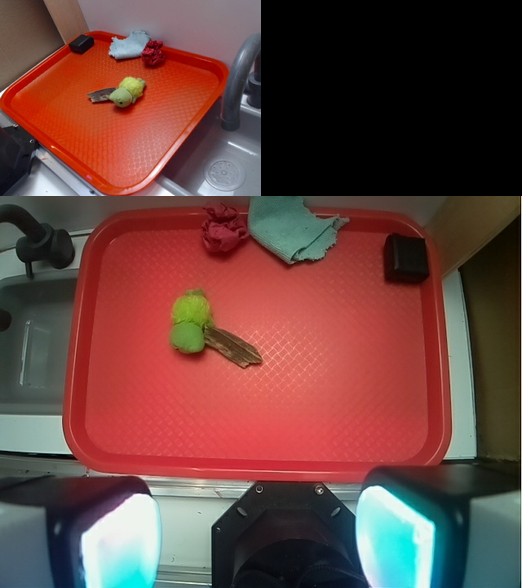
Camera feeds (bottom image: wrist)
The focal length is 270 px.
Can you estimate how long the orange-red tray at pixel <327, 417> is?
A. 41 centimetres B. 241 centimetres C. 134 centimetres D. 74 centimetres
Answer:
A
I'm about to grab the orange-red tray at pixel <327, 417>. How wide is it?
A. 17 centimetres B. 26 centimetres
Answer:
B
need width of the black block at pixel <404, 257>
A. 3 centimetres B. 2 centimetres C. 5 centimetres
Answer:
C
The black block at pixel <404, 257> — depth?
A. 28 centimetres B. 44 centimetres
Answer:
A
